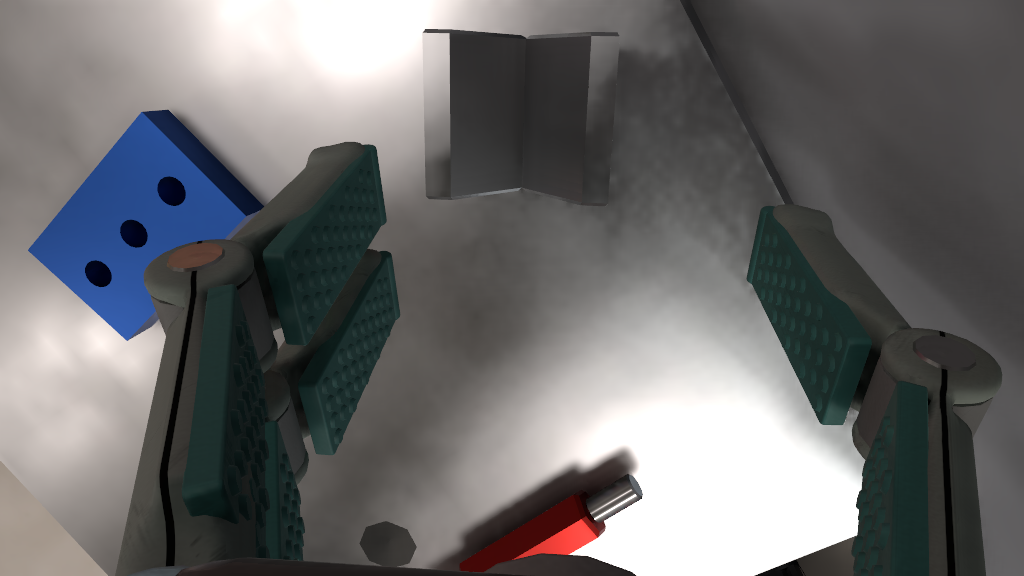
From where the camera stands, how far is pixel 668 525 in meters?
0.248

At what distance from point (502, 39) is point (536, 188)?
0.138 feet

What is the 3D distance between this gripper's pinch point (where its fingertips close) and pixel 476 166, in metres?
0.058

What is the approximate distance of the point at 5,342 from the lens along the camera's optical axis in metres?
0.251

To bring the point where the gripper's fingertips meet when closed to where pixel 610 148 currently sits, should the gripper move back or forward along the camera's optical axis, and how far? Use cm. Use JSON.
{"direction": "forward", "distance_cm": 3.4}

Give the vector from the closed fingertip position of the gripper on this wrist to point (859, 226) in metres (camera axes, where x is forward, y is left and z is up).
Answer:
(0.020, -0.072, 0.011)

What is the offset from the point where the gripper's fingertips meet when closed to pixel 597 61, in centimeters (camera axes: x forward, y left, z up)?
(2.7, -1.0, 5.3)

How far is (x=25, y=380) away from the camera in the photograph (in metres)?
0.256

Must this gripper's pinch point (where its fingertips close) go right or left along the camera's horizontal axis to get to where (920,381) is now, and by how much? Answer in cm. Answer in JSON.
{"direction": "right", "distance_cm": 4.5}

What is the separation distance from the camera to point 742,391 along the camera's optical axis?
227 millimetres

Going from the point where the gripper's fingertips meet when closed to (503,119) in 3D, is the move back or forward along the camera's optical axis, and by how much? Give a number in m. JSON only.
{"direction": "forward", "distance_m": 0.048}

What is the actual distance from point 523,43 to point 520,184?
0.040 meters

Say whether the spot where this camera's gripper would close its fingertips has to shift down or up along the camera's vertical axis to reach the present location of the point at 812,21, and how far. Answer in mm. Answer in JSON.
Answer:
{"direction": "up", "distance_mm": 43}

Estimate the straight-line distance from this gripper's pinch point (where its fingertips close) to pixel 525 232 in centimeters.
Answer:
8.6

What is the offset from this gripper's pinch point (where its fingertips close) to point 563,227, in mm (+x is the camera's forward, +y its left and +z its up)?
(82, -6, 16)

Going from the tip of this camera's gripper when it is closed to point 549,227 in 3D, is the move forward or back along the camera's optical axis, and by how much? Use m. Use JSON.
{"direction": "forward", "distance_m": 0.083}

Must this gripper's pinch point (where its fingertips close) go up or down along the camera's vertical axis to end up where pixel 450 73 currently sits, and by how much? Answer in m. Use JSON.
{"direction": "up", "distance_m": 0.052}

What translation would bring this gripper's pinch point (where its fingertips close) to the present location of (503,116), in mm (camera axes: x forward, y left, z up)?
(47, 14, 45)

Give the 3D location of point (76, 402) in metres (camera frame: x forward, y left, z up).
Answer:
(0.257, 0.177, -0.047)

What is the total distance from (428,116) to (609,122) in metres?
0.048
